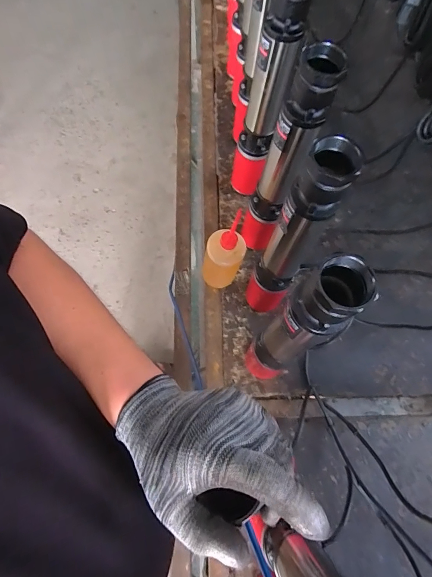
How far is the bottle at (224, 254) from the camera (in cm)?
66.3
